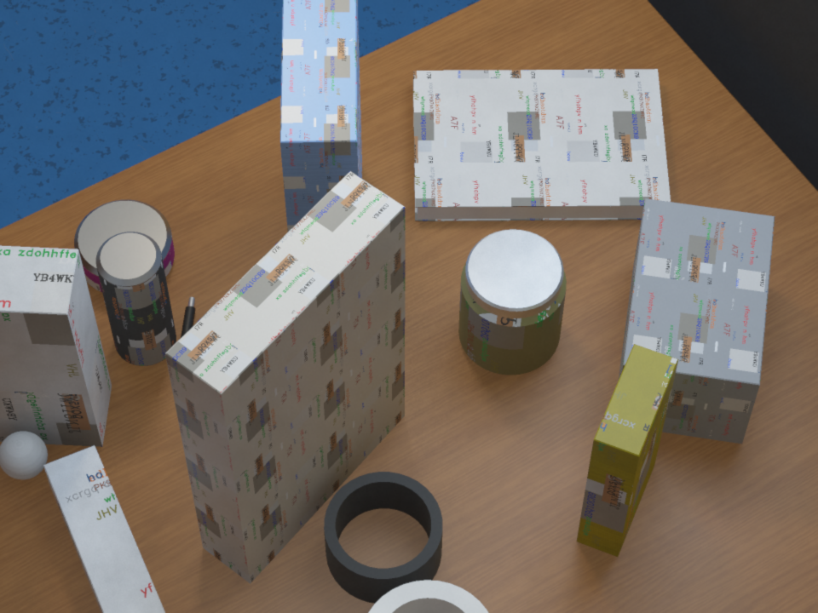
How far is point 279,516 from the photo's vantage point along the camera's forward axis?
1.58 meters

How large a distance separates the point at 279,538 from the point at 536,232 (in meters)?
0.38

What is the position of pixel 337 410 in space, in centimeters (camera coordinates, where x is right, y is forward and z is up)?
(-5.5, 155.3, -8.1)

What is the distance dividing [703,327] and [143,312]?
0.46 meters

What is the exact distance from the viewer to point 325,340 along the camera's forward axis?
1451mm

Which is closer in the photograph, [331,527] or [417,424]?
[331,527]

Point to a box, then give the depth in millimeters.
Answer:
(294, 375), 1440 millimeters

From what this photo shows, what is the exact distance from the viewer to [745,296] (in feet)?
5.38

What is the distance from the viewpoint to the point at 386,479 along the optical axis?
160.7 cm

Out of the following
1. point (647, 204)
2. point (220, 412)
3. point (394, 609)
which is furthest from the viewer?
point (647, 204)

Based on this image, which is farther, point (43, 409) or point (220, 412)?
point (43, 409)

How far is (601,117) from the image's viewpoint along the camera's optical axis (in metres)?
1.83

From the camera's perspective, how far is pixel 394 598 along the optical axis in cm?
155.2

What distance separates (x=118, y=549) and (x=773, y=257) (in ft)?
2.07

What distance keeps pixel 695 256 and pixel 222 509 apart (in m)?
0.45

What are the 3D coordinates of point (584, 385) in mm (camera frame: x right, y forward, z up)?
(150, 1710, -67)

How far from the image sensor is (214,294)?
1.76 meters

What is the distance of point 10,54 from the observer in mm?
3073

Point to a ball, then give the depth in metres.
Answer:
[23,455], 1.630 metres
